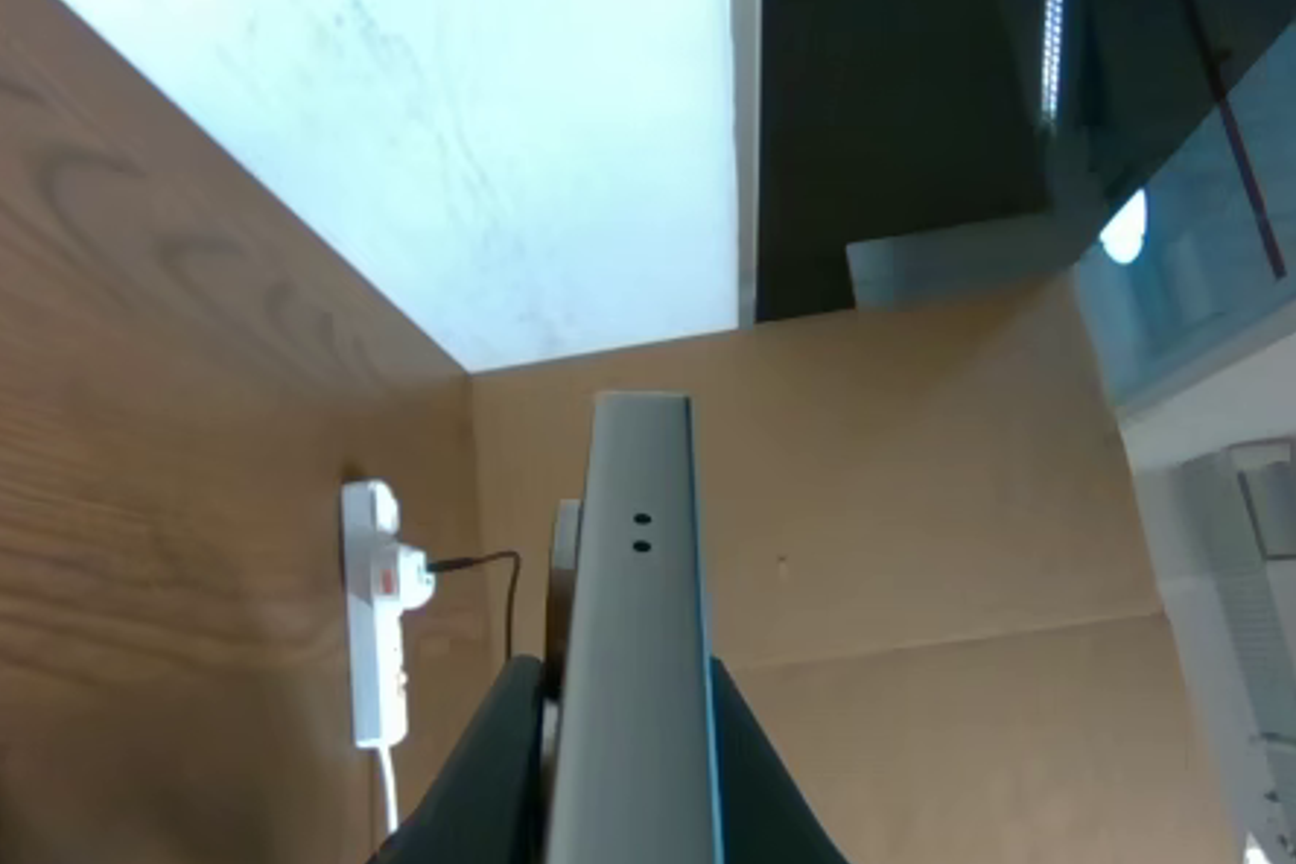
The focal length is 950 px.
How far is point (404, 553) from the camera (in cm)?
74.3
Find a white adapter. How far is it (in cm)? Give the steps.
Position in the image: (389, 576)
Edges: (382, 482), (399, 738)
Size in the image = sqrt((399 - 382)^2 + (738 - 482)^2) = 257 px
Real size: about 20.4 cm
Depth = focal length * real size / size in the image = 950 * 20.4 / 257 = 75.4 cm
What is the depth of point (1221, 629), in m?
3.088
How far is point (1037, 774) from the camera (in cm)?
100.7
